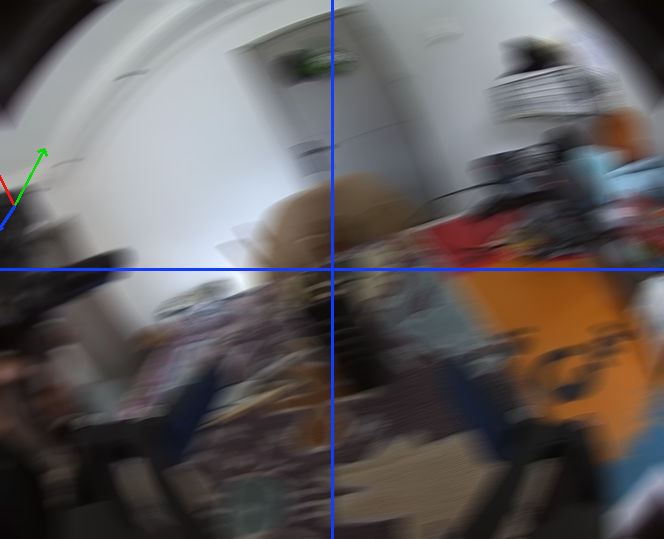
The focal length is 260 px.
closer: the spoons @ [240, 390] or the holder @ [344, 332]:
the holder
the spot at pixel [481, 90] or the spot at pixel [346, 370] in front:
the spot at pixel [346, 370]
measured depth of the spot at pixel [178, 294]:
216.2 cm
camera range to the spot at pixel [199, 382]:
8.4 cm
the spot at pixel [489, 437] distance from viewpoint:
6.2 cm
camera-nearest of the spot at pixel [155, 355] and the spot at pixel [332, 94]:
the spot at pixel [332, 94]
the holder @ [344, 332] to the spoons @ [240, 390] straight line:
20.9 cm
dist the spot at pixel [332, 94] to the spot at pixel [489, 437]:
186.5 cm
